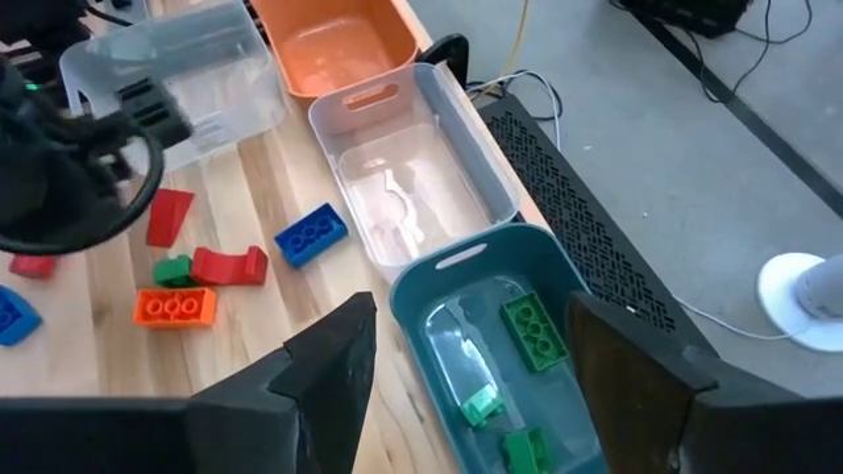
**Question:** Could you check whether the larger orange block at pixel (167, 308) is right or left of the gripper in this image?
**Answer:** Left.

**Question:** Looking at the picture, would you say the larger orange block at pixel (167, 308) is left or right of the green block at pixel (528, 323)?
**Answer:** Left.

**Question:** Which lateral direction increases the gripper's distance from the teal bin at pixel (505, 265)?
**Answer:** Left.

**Question:** moving the gripper 60 centimetres forward: do the fingertips end up short of the larger orange block at pixel (167, 308)?
**Answer:** No.

